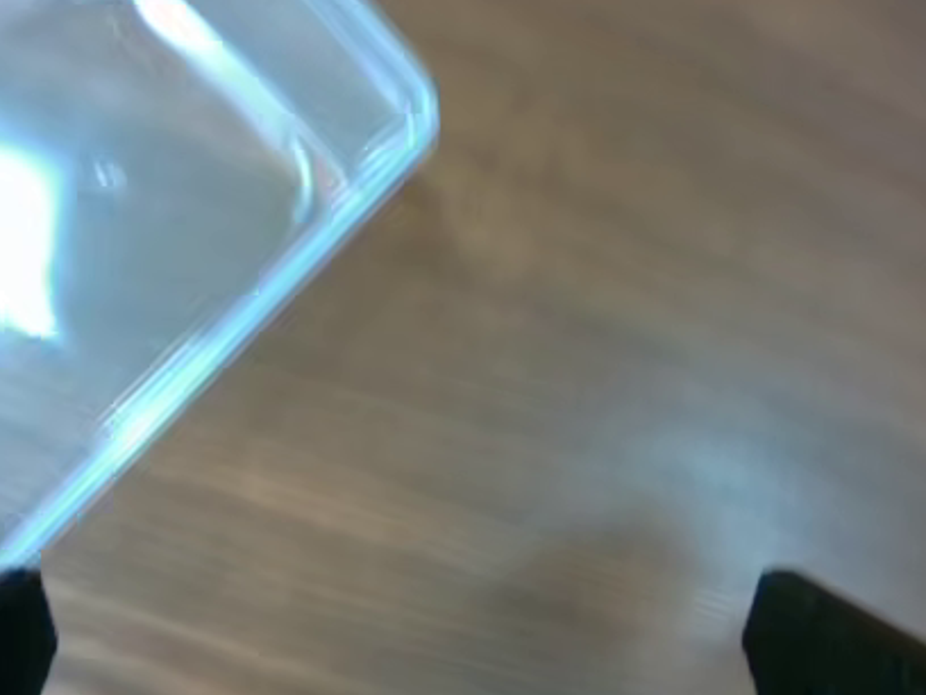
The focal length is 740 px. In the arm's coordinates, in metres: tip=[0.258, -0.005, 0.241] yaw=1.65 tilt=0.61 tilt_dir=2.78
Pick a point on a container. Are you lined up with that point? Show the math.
Container: pixel (44, 139)
Where the gripper would land, going straight down: (244, 459)
Offset right in the picture ≈ -0.093 m
Offset up in the picture ≈ 0.142 m
Picture right, in the arm's axes = (cos(yaw), sin(yaw)) = (cos(1.65), sin(1.65)) = (-0.079, 0.997)
Picture up, in the arm's axes = (-sin(yaw), cos(yaw)) = (-0.997, -0.079)
Move = offset right · picture right + offset up · picture up = -0.093 · (-0.079, 0.997) + 0.142 · (-0.997, -0.079) = (-0.134, -0.104) m
Target = tip + move = (0.258, -0.005) + (-0.134, -0.104) = (0.124, -0.109) m
Distance to move = √((-0.134)² + (-0.104)²) = 0.170 m
Lined up (within 0.02 m)? 0.170 ≥ 0.02, so no
